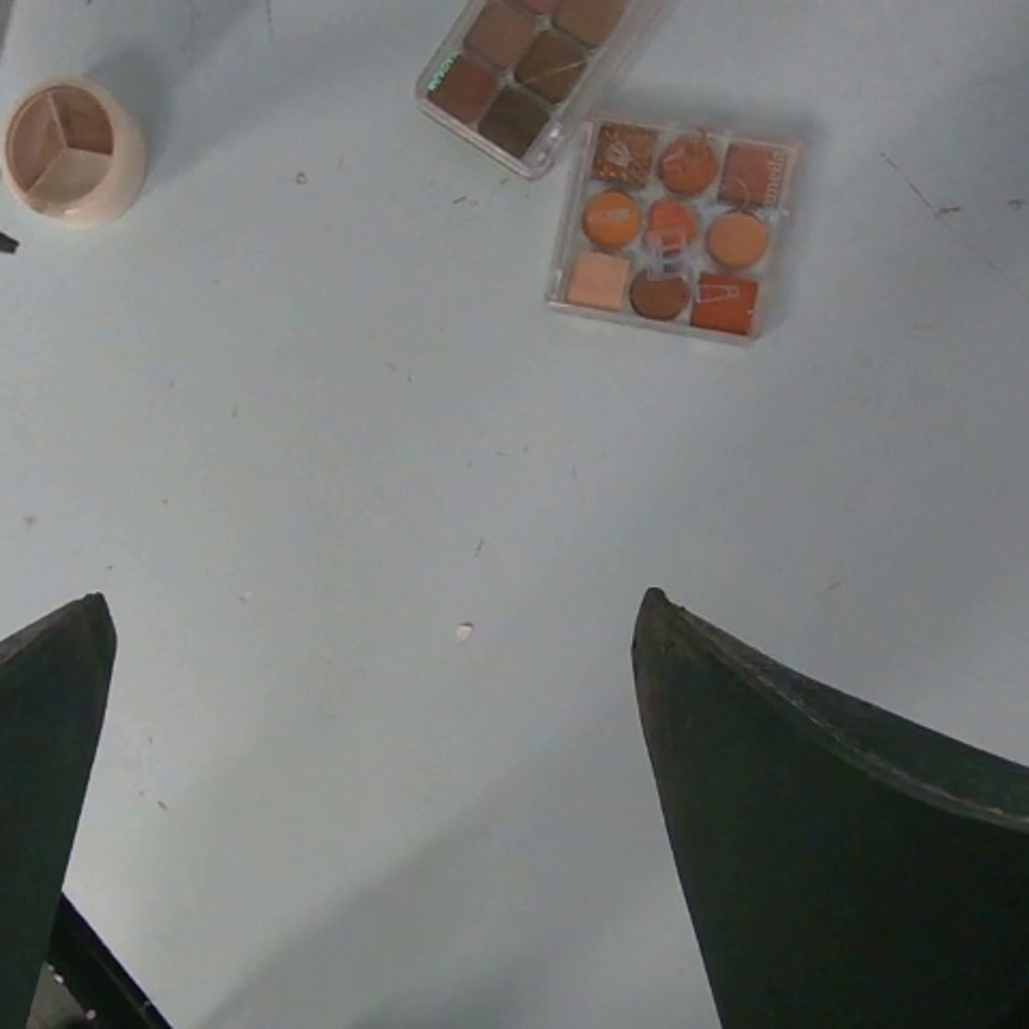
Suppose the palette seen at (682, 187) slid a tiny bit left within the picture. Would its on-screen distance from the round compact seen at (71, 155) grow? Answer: no
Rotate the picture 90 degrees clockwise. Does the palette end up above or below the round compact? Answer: below
